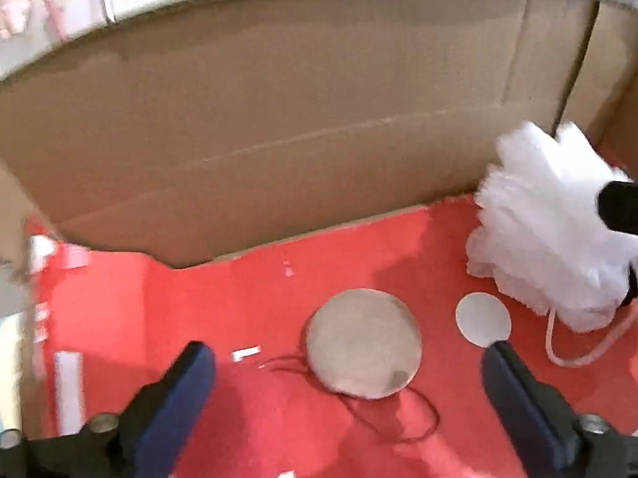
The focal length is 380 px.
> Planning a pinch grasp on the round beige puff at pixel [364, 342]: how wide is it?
about 5.6 centimeters
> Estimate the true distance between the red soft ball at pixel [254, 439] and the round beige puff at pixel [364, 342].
about 7.0 centimeters
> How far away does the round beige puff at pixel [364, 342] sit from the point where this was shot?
about 17.2 centimeters
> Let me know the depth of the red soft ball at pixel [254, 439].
about 15.5 centimeters
